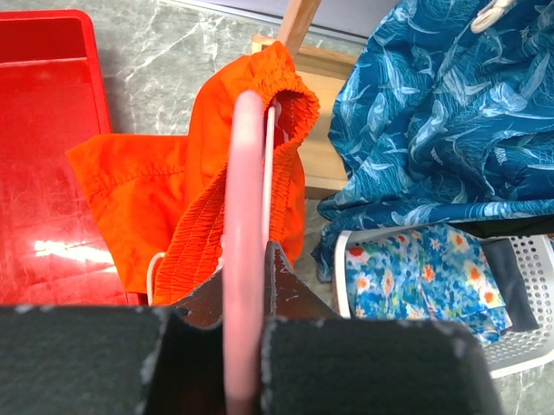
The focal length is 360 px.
> Is the spot at pixel <504, 10> more than 20 cm from where the picture was taken? True or false?
true
> Depth to the spot at pixel <467, 200>, please.
roughly 38.8 cm
> Is distance camera to the spot at pixel <143, 91> smaller than 83 cm? True or false?
true
